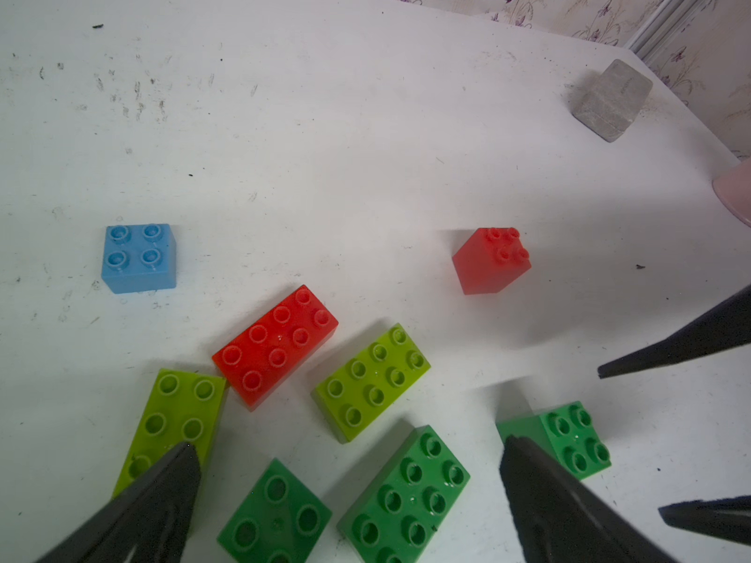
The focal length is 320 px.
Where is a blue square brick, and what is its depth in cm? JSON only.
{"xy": [139, 258], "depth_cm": 17.4}
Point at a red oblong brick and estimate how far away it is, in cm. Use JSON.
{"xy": [275, 346], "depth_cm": 17.1}
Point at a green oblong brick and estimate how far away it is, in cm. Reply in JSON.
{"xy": [404, 491], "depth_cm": 15.5}
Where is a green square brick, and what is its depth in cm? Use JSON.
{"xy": [275, 512], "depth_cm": 12.4}
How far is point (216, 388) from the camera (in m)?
0.15
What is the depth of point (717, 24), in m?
0.57
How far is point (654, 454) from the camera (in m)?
0.22
